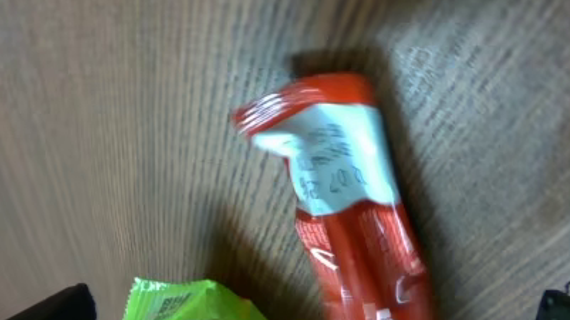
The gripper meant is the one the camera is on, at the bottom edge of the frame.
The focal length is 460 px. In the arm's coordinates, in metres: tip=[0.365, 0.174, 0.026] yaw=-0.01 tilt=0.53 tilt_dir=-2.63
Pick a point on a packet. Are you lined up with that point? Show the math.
Packet: pixel (313, 123)
Where the gripper would land: (349, 245)
Offset right in the picture ≈ -0.013 m
Offset up in the picture ≈ 0.026 m
Picture right, in the arm's axes = (cos(yaw), sin(yaw)) = (cos(-0.01), sin(-0.01)) = (1.000, -0.010)
Picture up, in the arm's axes = (-sin(yaw), cos(yaw)) = (0.010, 1.000)
Move = offset right · picture right + offset up · picture up = -0.013 · (1.000, -0.010) + 0.026 · (0.010, 1.000) = (-0.013, 0.026) m
New position = tip + move = (0.365, 0.174) + (-0.013, 0.026) = (0.352, 0.200) m
Distance to move = √((-0.013)² + 0.026²) = 0.029 m
Lined up (within 0.02 m)? 0.029 ≥ 0.02, so no
